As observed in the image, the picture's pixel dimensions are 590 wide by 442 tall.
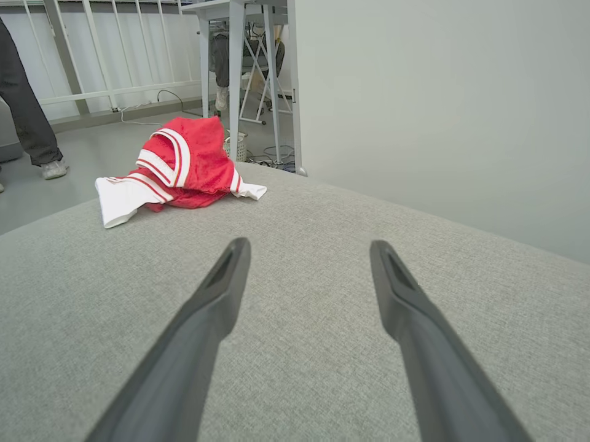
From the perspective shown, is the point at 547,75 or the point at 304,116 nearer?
the point at 547,75

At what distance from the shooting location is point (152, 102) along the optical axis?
2.890 m

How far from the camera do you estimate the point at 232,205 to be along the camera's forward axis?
1.360 feet

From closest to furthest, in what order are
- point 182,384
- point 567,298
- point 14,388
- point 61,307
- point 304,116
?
point 182,384 → point 14,388 → point 567,298 → point 61,307 → point 304,116

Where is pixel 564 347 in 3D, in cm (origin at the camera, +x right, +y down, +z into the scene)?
(19.1, 8.9, 20.3)

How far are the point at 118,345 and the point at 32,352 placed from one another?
7.6 cm

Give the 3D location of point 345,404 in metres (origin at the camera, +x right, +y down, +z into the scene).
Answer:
(0.031, 0.111, 0.180)

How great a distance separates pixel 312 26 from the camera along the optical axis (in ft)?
2.152

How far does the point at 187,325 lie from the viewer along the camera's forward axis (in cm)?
7.3

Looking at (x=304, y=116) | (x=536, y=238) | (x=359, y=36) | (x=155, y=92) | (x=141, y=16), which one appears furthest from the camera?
(x=155, y=92)

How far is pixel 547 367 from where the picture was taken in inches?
7.50

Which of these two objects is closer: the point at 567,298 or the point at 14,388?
the point at 14,388

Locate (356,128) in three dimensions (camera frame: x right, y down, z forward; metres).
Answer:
(0.139, -0.209, 0.679)

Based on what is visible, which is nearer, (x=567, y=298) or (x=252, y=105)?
(x=567, y=298)

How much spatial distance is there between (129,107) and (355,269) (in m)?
3.153

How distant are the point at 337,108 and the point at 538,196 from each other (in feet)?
1.415

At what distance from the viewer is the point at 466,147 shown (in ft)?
1.701

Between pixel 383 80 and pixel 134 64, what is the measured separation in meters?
2.890

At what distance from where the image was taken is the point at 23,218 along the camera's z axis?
1.255 meters

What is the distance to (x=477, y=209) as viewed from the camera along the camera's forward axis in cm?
54.5

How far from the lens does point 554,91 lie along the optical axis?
40.1 centimetres

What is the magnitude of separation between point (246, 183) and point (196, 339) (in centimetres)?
39.4

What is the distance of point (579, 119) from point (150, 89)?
125.43 inches
